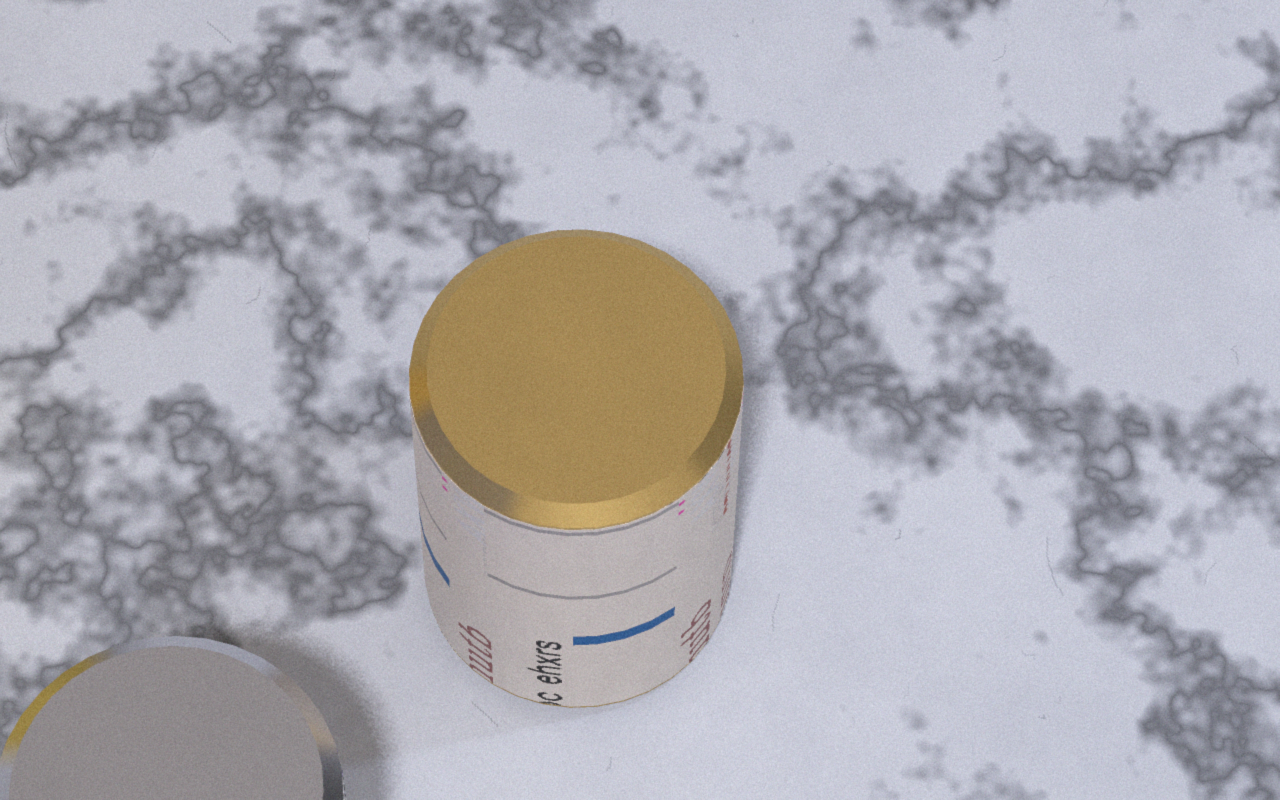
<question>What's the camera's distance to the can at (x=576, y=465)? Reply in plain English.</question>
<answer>The estimated depth of the can at (x=576, y=465) from the camera is 37.9 inches.</answer>
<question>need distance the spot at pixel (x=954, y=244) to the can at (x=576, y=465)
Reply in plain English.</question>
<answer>A string stretched from the spot at pixel (x=954, y=244) to the can at (x=576, y=465) would measure 7.3 inches.</answer>
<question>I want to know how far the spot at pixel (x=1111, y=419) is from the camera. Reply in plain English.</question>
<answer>The spot at pixel (x=1111, y=419) appears at a camera distance of 43.0 inches.</answer>
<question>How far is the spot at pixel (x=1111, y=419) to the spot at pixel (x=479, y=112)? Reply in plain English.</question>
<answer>The Euclidean distance from the spot at pixel (x=1111, y=419) to the spot at pixel (x=479, y=112) measures 7.1 inches.</answer>
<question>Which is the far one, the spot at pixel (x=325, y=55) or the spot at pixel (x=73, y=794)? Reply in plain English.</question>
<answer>Comparing how far the spot at pixel (x=325, y=55) and the spot at pixel (x=73, y=794) are from the camera, the farther is the spot at pixel (x=325, y=55).</answer>
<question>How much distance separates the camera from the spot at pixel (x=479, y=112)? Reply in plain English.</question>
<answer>The camera is separated from the spot at pixel (x=479, y=112) by 44.4 inches.</answer>
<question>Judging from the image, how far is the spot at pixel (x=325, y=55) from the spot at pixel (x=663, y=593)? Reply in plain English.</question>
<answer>The spot at pixel (x=325, y=55) and the spot at pixel (x=663, y=593) sit about 8.1 inches from each other.</answer>
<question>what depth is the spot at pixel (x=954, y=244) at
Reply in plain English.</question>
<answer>The distance between the lens and the spot at pixel (x=954, y=244) is 43.8 inches.</answer>
